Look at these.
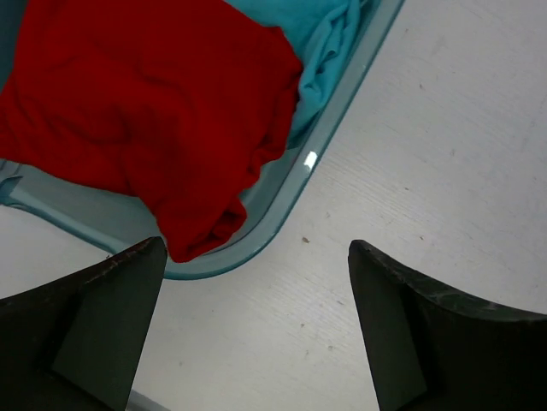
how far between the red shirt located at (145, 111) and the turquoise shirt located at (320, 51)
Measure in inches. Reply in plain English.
approx 4.8in
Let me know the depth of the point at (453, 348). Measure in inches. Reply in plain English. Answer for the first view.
Estimated at 2.6in.
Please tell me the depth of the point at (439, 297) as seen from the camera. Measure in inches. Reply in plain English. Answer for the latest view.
Depth: 3.2in.
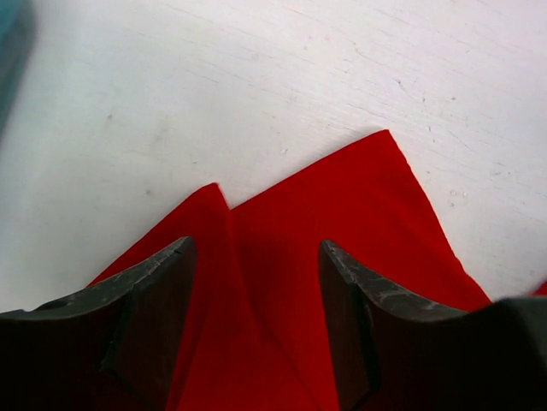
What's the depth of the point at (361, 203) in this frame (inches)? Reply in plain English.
It's roughly 7.9in from the lens.
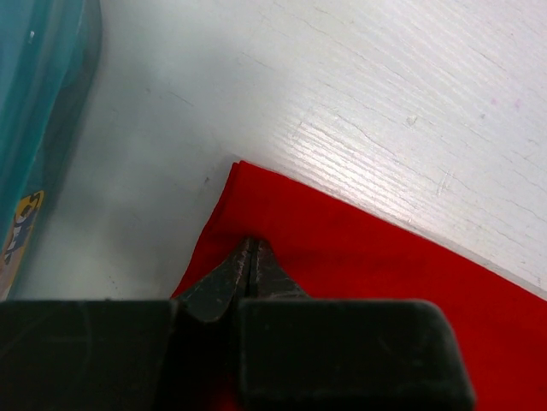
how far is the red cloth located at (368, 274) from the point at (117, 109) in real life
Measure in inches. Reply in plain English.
About 5.3in apart.
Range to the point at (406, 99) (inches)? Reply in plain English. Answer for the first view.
Somewhere near 11.5in.
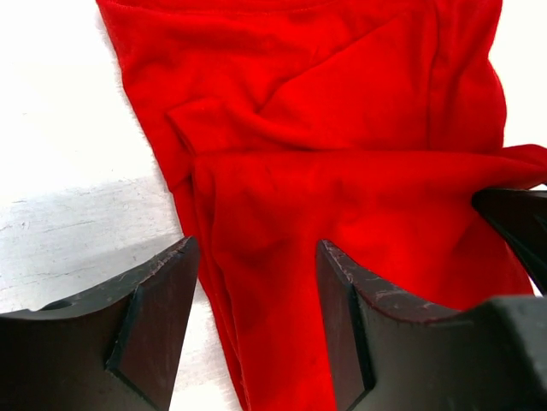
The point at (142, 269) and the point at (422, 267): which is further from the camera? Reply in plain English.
The point at (422, 267) is farther.
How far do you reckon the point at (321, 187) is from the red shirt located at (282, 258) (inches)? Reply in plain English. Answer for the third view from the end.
Best guess: 1.9in.
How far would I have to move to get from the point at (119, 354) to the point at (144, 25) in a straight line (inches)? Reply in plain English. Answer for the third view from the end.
About 7.6in apart.
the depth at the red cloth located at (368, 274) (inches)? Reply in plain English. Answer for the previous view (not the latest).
Around 6.2in.
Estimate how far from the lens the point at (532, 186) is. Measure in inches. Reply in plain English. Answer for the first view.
It's 11.8in away.
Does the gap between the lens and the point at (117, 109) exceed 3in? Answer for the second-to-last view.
Yes.
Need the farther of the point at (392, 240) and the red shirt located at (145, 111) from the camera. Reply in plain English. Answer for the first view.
The more distant is the point at (392, 240).
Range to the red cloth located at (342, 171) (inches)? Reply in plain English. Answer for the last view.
Looks like 6.5in.
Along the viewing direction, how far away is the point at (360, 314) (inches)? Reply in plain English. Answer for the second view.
The point at (360, 314) sits about 3.2in away.
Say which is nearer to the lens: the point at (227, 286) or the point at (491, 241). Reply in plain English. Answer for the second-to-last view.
It's the point at (227, 286).
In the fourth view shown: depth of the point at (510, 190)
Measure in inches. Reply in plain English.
6.9in or so.
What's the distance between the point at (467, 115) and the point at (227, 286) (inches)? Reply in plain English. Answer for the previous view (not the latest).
That's roughly 5.1in.
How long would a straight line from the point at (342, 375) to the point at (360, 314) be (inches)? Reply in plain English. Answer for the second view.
Best guess: 1.2in.
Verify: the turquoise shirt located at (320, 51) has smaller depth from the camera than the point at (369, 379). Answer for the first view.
Yes.
